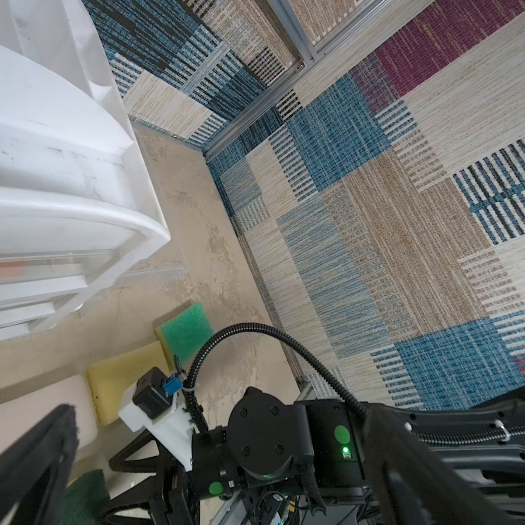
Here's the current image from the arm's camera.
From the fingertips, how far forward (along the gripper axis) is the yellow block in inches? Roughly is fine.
9 inches.
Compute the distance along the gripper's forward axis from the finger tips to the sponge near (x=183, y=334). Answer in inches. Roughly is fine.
13 inches.
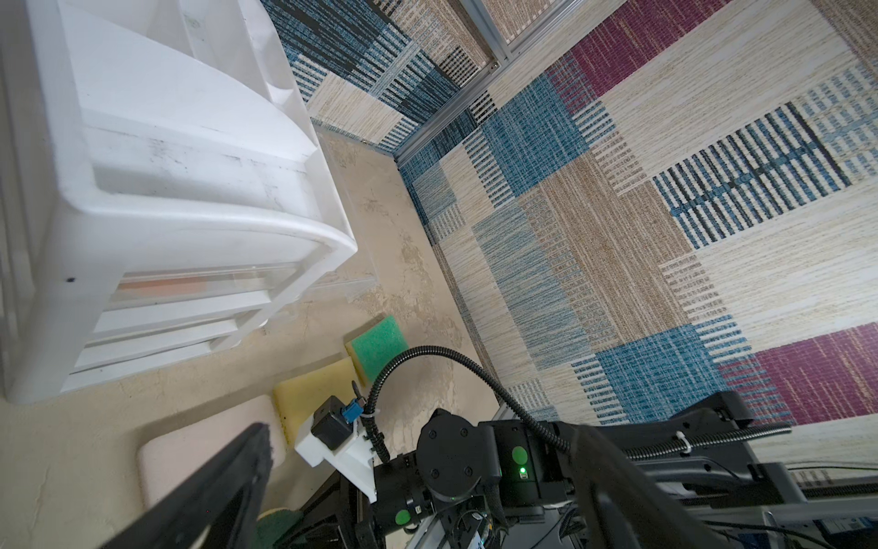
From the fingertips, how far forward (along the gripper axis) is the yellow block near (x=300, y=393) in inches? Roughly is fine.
8 inches.
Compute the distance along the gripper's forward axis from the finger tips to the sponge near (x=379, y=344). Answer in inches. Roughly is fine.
14 inches.
